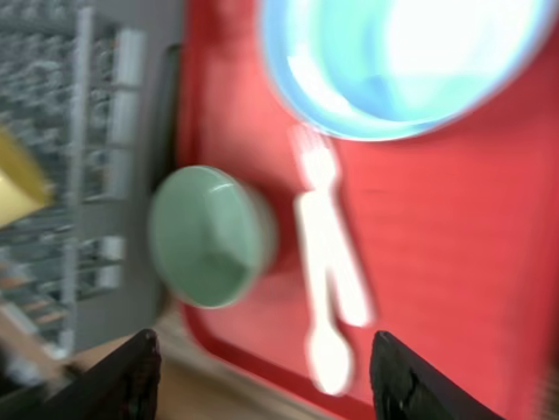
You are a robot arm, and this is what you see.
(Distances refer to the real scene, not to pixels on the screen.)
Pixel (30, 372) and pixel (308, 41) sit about 26.7 in from each other.
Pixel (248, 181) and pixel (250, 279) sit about 3.6 in from each other.
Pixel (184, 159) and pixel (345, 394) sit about 9.8 in from each other.
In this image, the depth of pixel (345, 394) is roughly 12.0 in.
